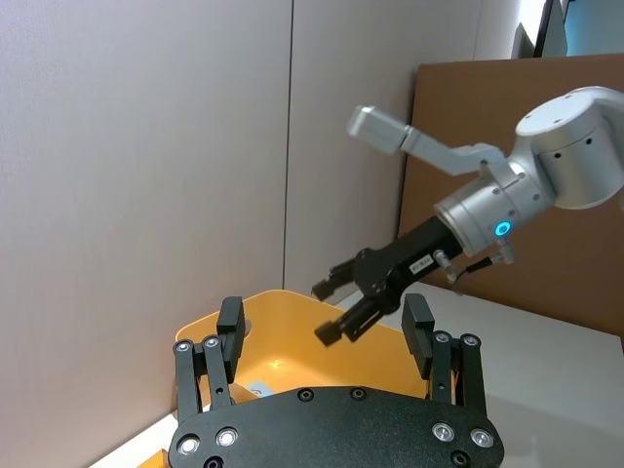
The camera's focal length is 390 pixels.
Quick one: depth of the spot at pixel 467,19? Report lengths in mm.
Somewhere near 1101 millimetres.
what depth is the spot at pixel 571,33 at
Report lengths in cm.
Around 195.2 centimetres.
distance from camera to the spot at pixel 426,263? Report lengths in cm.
Somewhere near 33.5 centimetres.
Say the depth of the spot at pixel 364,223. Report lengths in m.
Estimated at 0.839 metres.
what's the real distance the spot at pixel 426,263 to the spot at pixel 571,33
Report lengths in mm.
Around 2298 millimetres.
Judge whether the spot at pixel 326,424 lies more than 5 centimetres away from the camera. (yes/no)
Yes
